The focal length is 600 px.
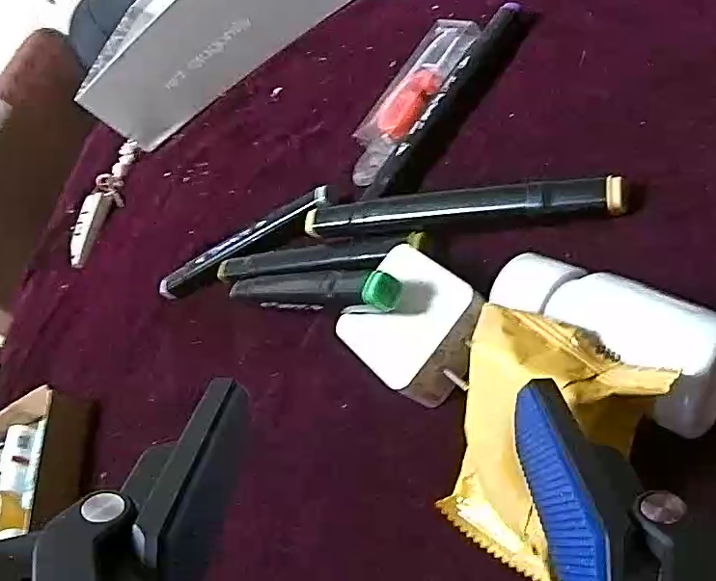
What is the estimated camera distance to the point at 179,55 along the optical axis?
467 millimetres

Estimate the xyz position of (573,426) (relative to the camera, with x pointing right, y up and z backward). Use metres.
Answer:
(0.038, -0.025, -0.099)

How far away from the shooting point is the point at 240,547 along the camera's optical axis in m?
0.253

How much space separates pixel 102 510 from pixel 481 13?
32.3 centimetres

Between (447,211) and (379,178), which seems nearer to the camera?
(447,211)

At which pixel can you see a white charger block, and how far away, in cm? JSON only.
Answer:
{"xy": [410, 330], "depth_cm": 21.5}

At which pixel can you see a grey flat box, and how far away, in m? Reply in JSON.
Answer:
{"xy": [227, 17], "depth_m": 0.437}

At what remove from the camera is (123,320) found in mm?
442

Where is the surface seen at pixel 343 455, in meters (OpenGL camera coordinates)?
(-0.006, -0.068, -0.240)

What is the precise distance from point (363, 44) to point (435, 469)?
29.8cm

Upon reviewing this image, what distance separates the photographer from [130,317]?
0.433m

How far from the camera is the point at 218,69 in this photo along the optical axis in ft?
1.583

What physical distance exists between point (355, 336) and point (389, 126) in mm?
129

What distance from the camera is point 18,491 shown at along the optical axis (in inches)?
15.27

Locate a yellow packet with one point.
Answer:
(507, 432)

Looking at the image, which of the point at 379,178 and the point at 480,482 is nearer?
the point at 480,482

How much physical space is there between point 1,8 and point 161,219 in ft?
6.146

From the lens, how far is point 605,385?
13.2 centimetres

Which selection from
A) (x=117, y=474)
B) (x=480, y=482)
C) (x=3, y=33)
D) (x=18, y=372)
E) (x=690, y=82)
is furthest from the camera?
(x=3, y=33)

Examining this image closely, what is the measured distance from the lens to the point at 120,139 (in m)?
0.666
